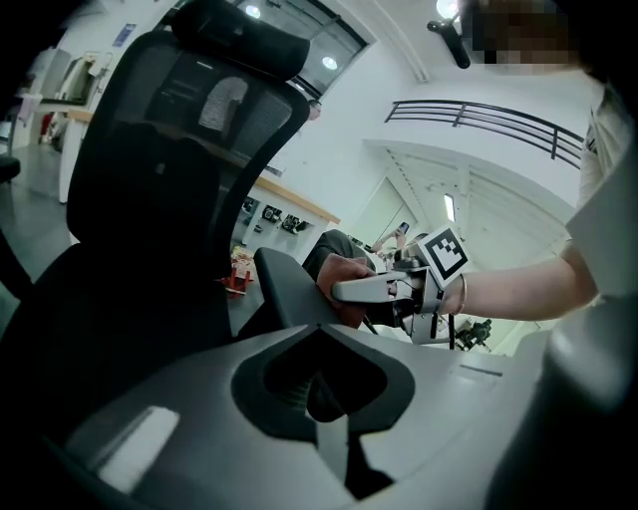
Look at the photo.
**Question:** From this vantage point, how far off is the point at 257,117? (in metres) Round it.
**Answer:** about 0.26 metres

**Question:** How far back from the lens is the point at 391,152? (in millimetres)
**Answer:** about 2975 millimetres

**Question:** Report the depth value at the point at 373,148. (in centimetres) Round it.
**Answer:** about 285 centimetres

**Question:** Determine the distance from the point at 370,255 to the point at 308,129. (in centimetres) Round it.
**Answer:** about 249 centimetres

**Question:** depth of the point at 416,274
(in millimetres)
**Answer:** about 173 millimetres

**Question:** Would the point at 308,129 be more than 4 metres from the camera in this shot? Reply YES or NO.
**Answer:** NO

